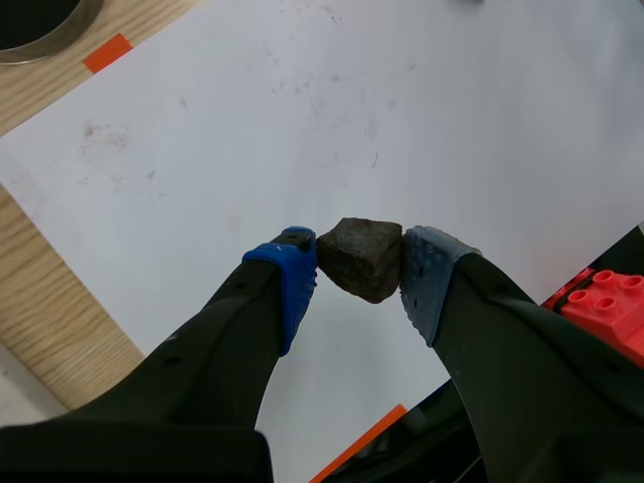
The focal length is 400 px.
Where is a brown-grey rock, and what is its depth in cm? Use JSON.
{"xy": [359, 257], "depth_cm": 11.8}
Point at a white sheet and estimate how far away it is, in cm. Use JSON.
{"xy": [404, 121], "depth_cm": 18.7}
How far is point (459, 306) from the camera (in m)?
0.104
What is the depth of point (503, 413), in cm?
8.9
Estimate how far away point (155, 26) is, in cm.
16.8
